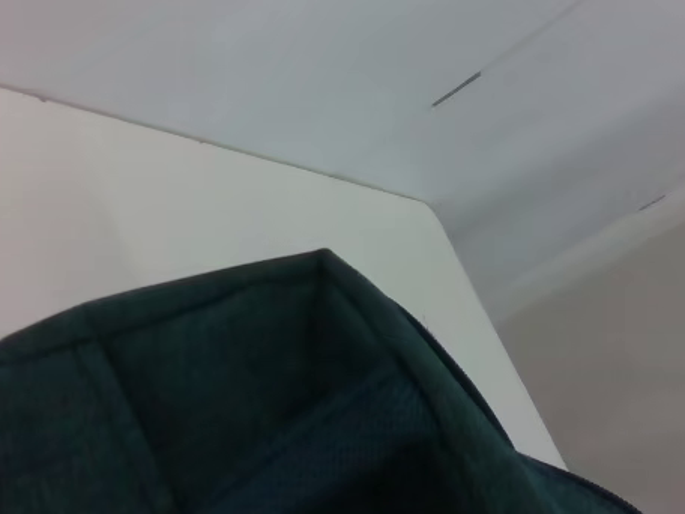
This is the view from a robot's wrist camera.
camera distance: the spot at <326, 20> less than the spot at <675, 319>? Reply YES or NO.
Answer:
YES
camera distance: the spot at <401, 98> less than the spot at <223, 248>? Reply YES or NO.
Answer:
NO
camera distance: the spot at <643, 24> less than the spot at <54, 158>? Reply YES or NO.
Answer:
NO
How far does the spot at <54, 158> sit from the spot at <326, 20>? Tell me briefly.
Answer:
Somewhere around 0.168 meters.
Guess how far the spot at <508, 248> is from the lens. Answer in a sentence.
Answer:
That's 1.173 meters.
Can you estimate how far the spot at <675, 319> is from the spot at <643, 24>? Tell me briefly.
Answer:
Around 0.867 meters.
